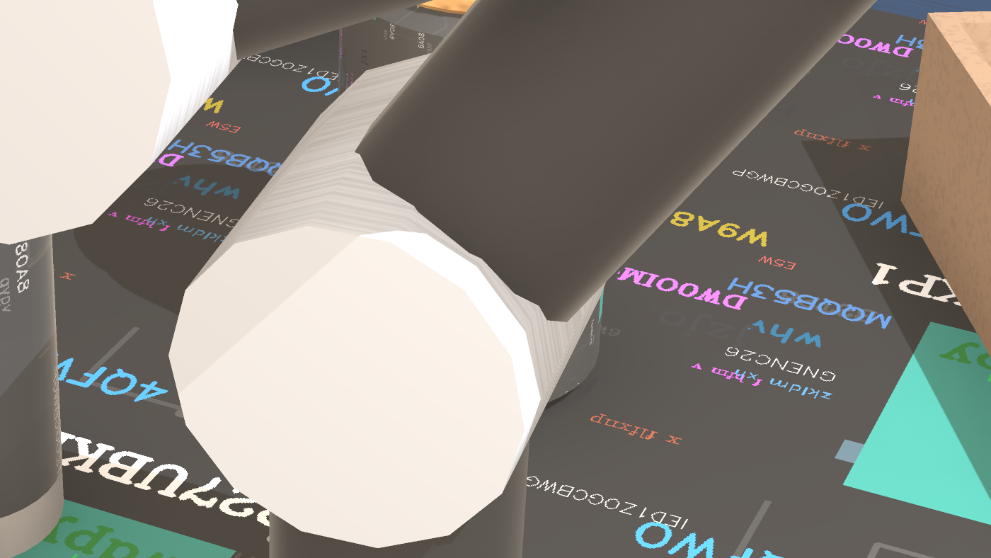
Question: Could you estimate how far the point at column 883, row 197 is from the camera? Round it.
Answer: 38 in

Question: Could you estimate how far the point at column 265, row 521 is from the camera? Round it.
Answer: 31 in

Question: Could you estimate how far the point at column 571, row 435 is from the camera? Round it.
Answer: 32 in

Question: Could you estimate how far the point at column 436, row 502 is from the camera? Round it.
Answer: 22 in

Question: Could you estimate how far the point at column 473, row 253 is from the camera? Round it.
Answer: 22 in

